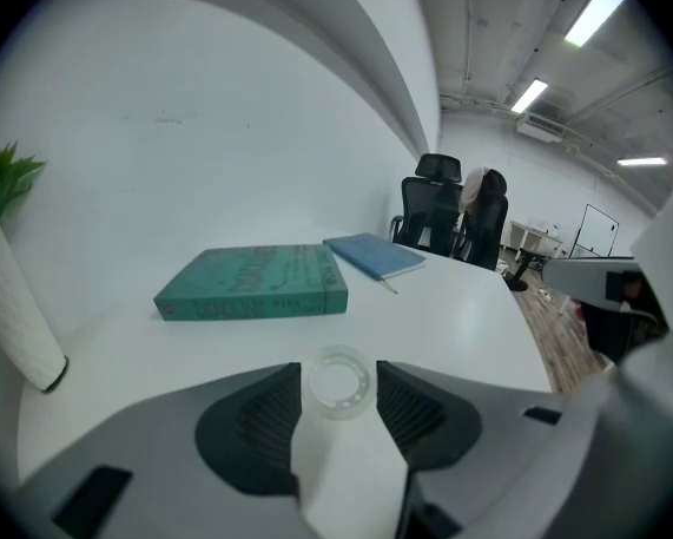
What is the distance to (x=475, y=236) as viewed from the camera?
106.2cm

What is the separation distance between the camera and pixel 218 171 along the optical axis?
0.303 m

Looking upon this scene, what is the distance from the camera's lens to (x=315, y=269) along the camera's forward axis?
255mm

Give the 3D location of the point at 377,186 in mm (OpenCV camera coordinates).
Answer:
(267, -542, 1099)

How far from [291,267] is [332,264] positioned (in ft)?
0.205

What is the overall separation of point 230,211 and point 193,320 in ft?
0.855

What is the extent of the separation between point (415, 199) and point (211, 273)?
1438mm

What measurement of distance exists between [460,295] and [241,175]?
50.7 cm

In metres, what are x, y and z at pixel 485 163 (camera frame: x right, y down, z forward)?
(3.518, -2.592, 3.188)

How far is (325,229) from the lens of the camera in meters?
0.582

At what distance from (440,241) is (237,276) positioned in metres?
1.515

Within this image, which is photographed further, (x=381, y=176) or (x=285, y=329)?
(x=381, y=176)

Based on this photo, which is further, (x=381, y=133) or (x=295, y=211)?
(x=381, y=133)

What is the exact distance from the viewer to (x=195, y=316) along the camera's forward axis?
0.187 meters

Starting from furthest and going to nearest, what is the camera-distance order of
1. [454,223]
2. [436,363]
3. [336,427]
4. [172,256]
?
[454,223]
[172,256]
[436,363]
[336,427]

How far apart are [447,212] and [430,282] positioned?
1.211 metres

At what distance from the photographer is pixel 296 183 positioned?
0.506m

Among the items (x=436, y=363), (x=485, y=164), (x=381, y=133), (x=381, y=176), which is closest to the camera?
(x=436, y=363)

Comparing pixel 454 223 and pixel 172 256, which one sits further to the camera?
pixel 454 223

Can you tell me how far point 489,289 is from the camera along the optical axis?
0.982ft

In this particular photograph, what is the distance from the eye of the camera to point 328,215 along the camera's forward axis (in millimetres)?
703

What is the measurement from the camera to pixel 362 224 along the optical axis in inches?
41.27

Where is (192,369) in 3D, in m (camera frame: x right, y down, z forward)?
(-0.142, 0.096, 0.132)
